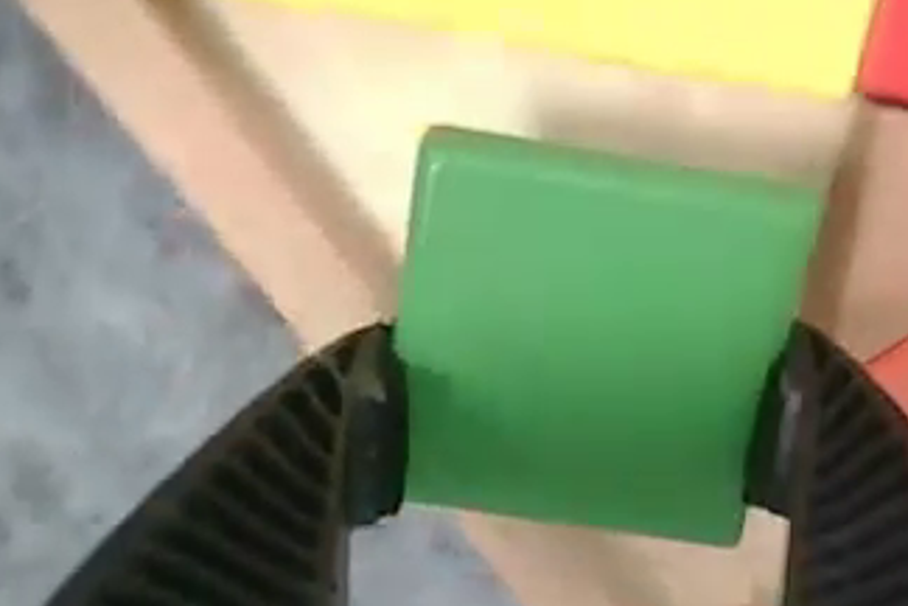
For my lab report, what is the width of the green square at column 598, row 304?
[1] 3 cm
[2] 7 cm
Answer: [1] 3 cm
Tell me the distance from the viewpoint to the wooden tray at column 281, row 116.
[1] 13 cm
[2] 6 cm
Answer: [1] 13 cm
Depth reading at the green square at column 598, row 304?
[1] 12 cm
[2] 8 cm
Answer: [1] 12 cm
